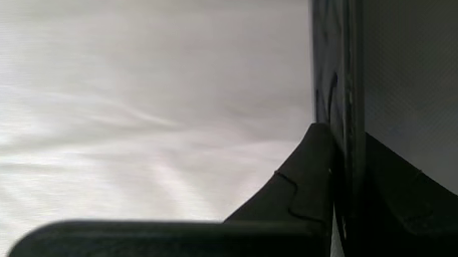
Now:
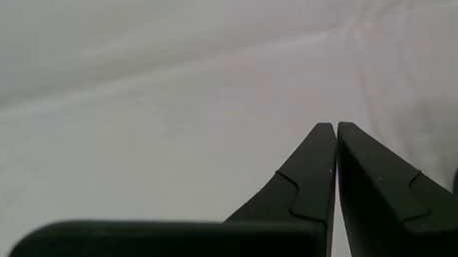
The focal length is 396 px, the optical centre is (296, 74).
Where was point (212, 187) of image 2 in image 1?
out of view
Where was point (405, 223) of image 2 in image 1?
on the gripper
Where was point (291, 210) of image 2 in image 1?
on the gripper
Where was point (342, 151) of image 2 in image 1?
on the gripper
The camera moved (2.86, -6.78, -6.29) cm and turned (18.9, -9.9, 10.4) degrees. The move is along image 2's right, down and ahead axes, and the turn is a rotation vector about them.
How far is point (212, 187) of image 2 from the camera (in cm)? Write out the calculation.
Match in image 1: out of view, so can't triangulate
Estimated depth ~ 25.6 cm
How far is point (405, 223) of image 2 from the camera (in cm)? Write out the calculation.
Match in image 1: it moves with the camera, so can't triangulate
Estimated depth ~ 5.7 cm
